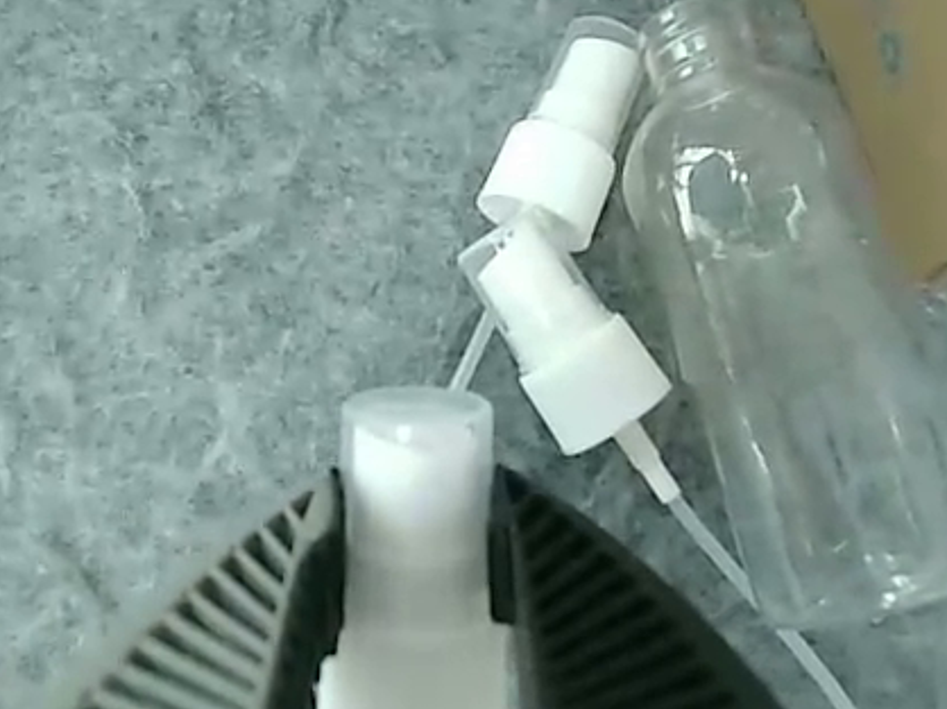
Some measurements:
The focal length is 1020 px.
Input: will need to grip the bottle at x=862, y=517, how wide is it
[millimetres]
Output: Around 47 mm, I'd say.
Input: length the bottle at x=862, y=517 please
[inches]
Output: It's 5.3 in long.
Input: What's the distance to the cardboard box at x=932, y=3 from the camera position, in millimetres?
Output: 169 mm, roughly.
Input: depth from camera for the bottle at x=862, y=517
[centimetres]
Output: Looks like 19.2 cm.
